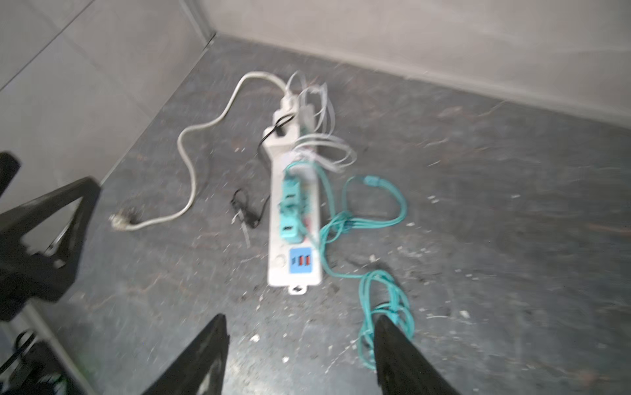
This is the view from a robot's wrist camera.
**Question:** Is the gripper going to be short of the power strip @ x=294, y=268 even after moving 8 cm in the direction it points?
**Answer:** Yes

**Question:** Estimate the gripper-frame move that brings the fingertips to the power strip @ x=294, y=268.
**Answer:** Left by 0.8 cm, down by 14.2 cm, forward by 18.1 cm

